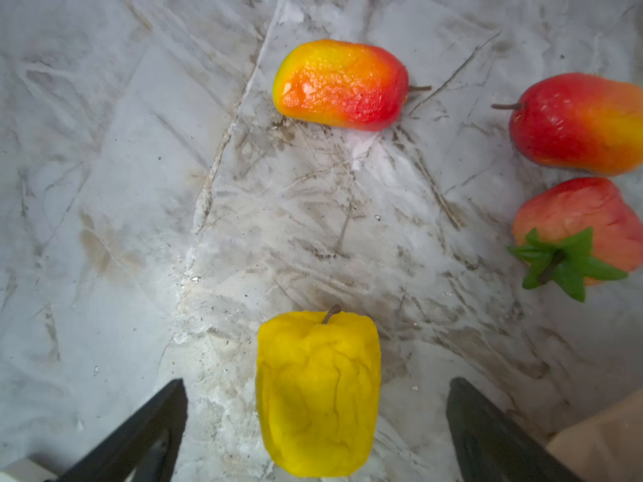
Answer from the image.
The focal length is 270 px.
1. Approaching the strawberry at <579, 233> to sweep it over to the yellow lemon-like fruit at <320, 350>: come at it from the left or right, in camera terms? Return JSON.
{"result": "right"}
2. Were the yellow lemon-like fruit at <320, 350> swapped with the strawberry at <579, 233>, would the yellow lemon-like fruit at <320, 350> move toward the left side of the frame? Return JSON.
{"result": "no"}
